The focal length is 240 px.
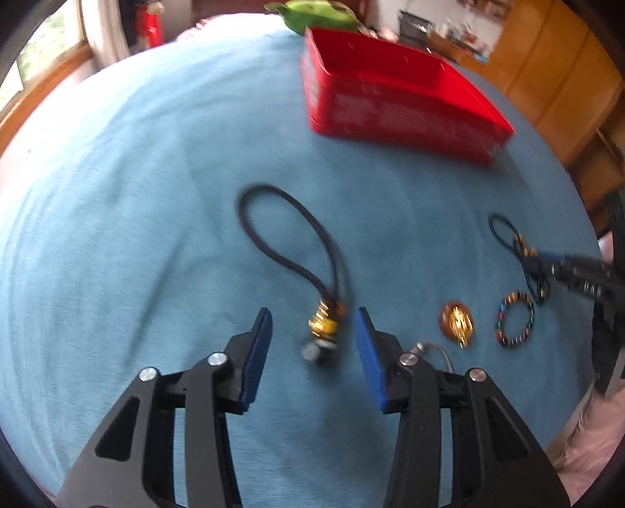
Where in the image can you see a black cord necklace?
(281, 231)

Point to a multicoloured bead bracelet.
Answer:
(515, 319)

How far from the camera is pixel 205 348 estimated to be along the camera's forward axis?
0.414ft

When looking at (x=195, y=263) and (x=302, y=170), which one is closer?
(x=195, y=263)

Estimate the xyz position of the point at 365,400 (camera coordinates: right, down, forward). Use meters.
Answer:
(0.032, 0.088, 0.126)

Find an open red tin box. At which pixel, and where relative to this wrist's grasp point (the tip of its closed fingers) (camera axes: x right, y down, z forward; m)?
(398,105), offset (0.077, -0.171, 0.045)

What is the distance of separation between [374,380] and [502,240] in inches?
8.66

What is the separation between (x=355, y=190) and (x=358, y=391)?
0.148m

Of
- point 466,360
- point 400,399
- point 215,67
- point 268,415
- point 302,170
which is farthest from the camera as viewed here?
point 215,67

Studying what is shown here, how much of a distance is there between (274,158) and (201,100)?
0.501 ft

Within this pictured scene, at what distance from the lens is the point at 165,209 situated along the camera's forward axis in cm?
15.8

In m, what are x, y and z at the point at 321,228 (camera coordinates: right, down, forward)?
(0.006, -0.020, 0.166)

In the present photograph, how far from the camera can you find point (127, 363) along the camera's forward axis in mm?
111

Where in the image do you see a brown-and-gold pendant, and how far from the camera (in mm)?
(458, 322), 145 mm

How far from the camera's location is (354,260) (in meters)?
0.162

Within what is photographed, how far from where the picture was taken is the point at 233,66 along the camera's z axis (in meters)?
0.272

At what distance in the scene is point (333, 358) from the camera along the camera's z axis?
0.443 feet

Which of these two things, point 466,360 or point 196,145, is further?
point 196,145

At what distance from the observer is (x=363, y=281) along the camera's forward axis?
0.515 feet

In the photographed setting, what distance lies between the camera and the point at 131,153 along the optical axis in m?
0.179

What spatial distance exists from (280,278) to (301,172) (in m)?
0.090
